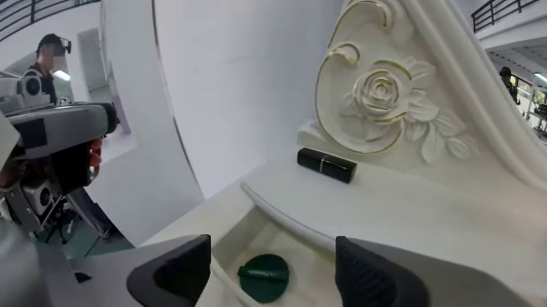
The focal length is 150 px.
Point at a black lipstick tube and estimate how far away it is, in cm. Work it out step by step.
Position in the image: (328, 164)
Edge pixels: (297, 156), (354, 174)
Apparent span = √((354 − 297)² + (174 − 156)²) = 60 px
Real span ≈ 7.4 cm
Depth = focal length × real span / apparent span = 150 × 7.4 / 60 = 18.5 cm
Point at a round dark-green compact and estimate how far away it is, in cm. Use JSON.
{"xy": [264, 275], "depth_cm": 15.0}
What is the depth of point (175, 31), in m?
0.46
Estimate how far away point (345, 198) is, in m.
0.15
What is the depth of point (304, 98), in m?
0.27
